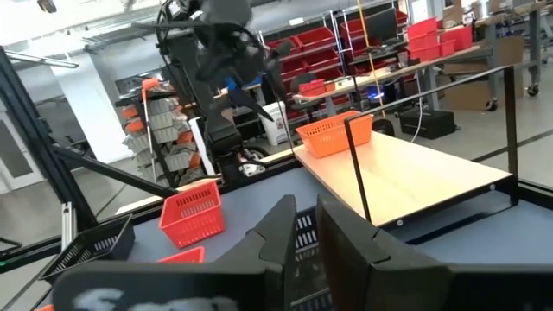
If you measured from the camera, how much farther would the spot at column 487, row 24 be than the spot at column 85, row 258?
around 203.1 cm
Seen from the camera, which is farther off, the spot at column 410, row 91 or the spot at column 367, row 126?
the spot at column 410, row 91
camera to the spot at column 301, row 92 distance pls
around 246.2 cm
How far from the camera would you say the spot at column 55, row 153 is?
around 57.5 cm
Quick check: how far is the spot at column 55, row 153 from the spot at column 301, row 92?
around 208.0 cm
Say how far the spot at column 85, row 258 is from the spot at column 410, row 91.
around 352.7 cm
Need depth of the spot at column 93, row 165 from the camera.
around 60.2 cm
